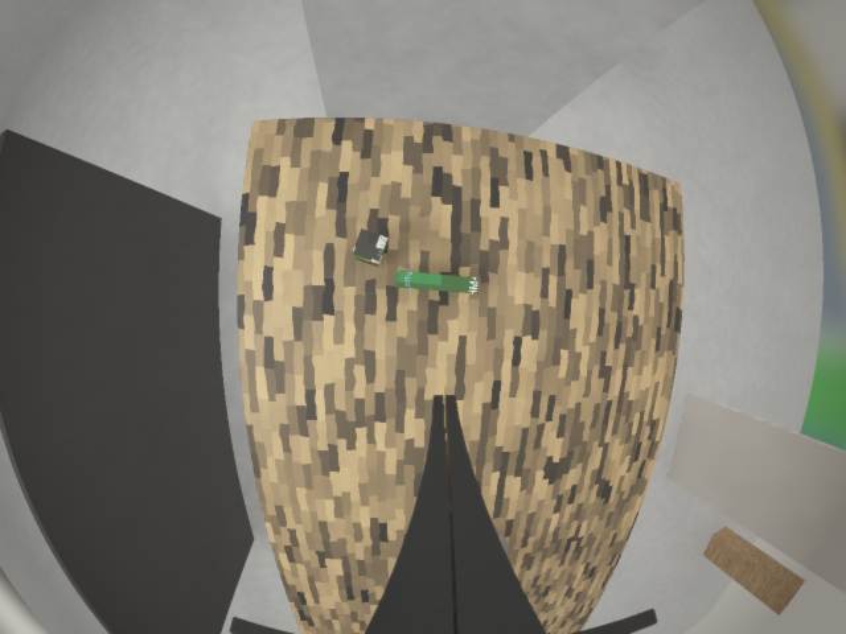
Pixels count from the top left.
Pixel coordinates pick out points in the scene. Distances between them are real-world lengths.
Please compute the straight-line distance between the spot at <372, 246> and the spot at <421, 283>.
around 7.4cm
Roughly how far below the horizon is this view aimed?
around 79 degrees
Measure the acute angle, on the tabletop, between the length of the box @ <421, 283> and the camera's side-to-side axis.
around 5 degrees
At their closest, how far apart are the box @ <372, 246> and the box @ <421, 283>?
around 2.2cm
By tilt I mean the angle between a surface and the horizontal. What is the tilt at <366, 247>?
around 0 degrees
